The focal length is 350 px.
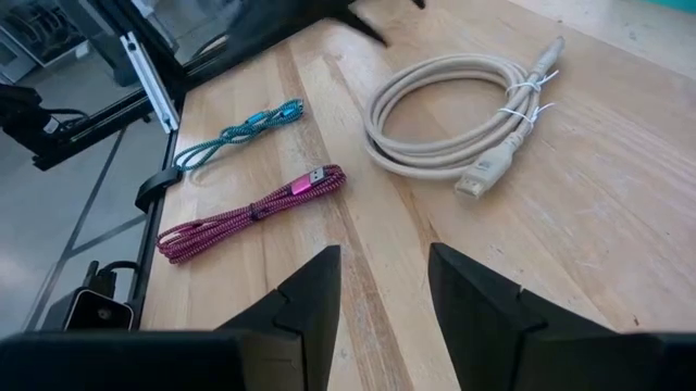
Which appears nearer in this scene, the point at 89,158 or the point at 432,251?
the point at 432,251

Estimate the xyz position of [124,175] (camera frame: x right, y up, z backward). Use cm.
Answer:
(-155.1, 15.6, -240.7)

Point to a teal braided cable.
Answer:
[239, 133]

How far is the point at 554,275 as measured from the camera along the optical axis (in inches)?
7.01

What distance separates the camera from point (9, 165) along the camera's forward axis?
345.2 cm

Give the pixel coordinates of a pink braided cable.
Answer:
[250, 212]

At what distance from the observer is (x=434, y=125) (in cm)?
28.7

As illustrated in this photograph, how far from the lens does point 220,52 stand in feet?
1.89

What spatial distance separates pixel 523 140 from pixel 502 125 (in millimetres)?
20

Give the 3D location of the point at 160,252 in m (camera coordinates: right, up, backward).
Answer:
(-0.159, -0.046, -0.293)

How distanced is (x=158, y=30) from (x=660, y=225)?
24.30 inches

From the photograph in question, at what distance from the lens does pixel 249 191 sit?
0.33m

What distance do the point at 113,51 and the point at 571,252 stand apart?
11.939 feet

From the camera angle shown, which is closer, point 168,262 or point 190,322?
point 190,322

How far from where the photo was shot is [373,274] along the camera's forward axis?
0.719ft

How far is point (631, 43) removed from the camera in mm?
259

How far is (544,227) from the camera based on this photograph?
0.20 m

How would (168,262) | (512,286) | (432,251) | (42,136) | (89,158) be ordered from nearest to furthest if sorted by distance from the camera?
1. (512,286)
2. (432,251)
3. (168,262)
4. (42,136)
5. (89,158)

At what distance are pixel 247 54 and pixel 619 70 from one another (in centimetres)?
48.8
